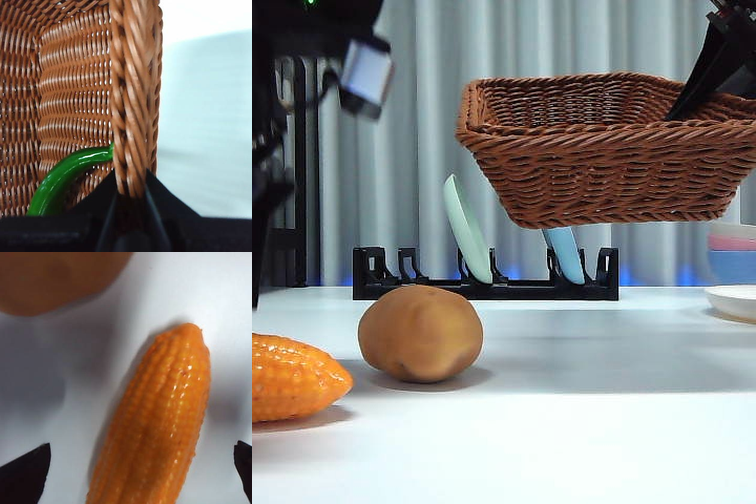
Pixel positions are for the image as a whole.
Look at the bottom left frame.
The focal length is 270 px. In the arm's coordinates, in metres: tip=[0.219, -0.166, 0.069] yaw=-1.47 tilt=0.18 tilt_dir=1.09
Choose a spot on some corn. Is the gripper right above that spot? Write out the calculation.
Corn: at (152, 437)
Spot straight below the gripper: (146, 442)
Gap right in the picture ≈ 0.002 m
Gap up in the picture ≈ 0.003 m
Picture right, in the arm's axes = (cos(yaw), sin(yaw)) = (cos(-1.47), sin(-1.47)) = (0.101, -0.995)
Picture up, in the arm's axes = (-sin(yaw), cos(yaw)) = (0.995, 0.101)
Move = gap right × picture right + gap up × picture up = 0.002 × (0.101, -0.995) + 0.003 × (0.995, 0.101) = (0.003, -0.002) m
New position = tip + move = (0.219, -0.166) + (0.003, -0.002) = (0.222, -0.168) m
Length of the move = √(0.003² + (-0.002)²) = 0.004 m
Lined up (within 0.02 m)? 0.004 < 0.02, so yes
